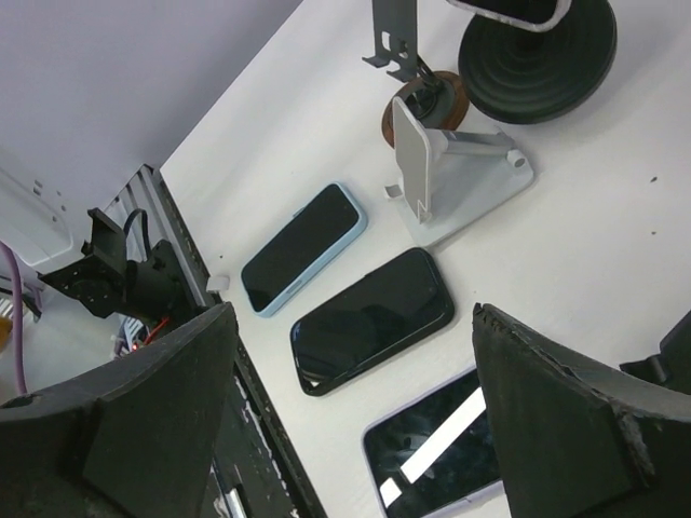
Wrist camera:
Which side edge of the image is the brown disc close to, left or right?
1: right 2: left

1

Rejecting the object shown higher in the frame, which of the phone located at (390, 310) or the brown disc would be chosen?
1: the phone 2: the brown disc

1

